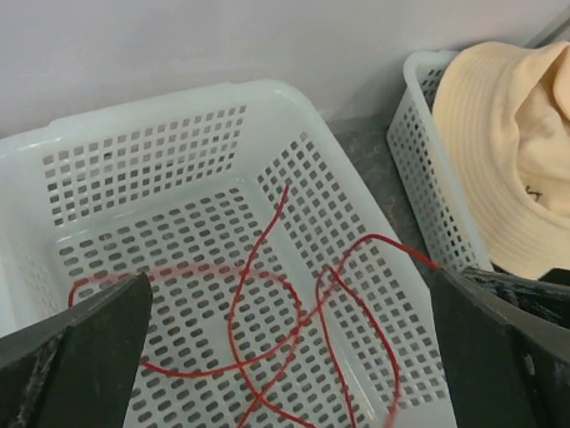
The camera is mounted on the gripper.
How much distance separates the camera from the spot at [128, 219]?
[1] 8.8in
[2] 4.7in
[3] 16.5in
[3]
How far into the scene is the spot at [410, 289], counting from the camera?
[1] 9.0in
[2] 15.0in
[2]
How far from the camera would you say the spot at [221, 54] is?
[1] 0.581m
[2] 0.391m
[2]
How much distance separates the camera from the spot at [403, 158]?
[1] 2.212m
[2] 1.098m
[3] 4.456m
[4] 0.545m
[4]
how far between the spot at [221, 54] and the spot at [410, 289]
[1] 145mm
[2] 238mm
[2]
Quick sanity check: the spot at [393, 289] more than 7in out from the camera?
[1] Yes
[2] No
[1]
